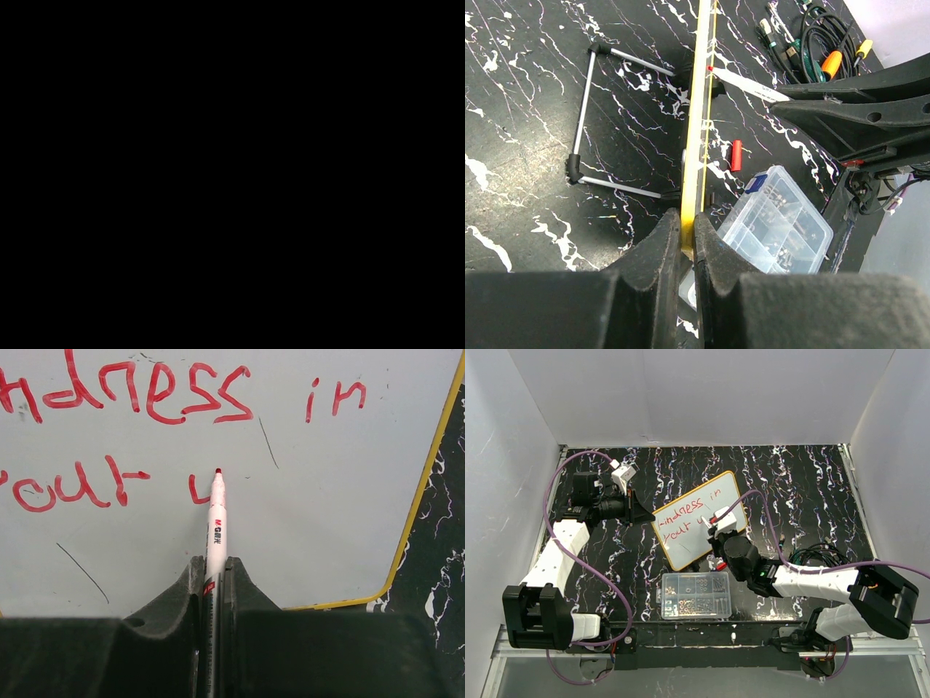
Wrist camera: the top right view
The gripper needs to line up with the red marker cap at (736,156); what side-to-side move does that take (m)? Just the number. Use signs: + is left. -> -0.061
what is distance of the red marker cap at (736,156) to the camera
I need it in m. Just the number. -> 0.409
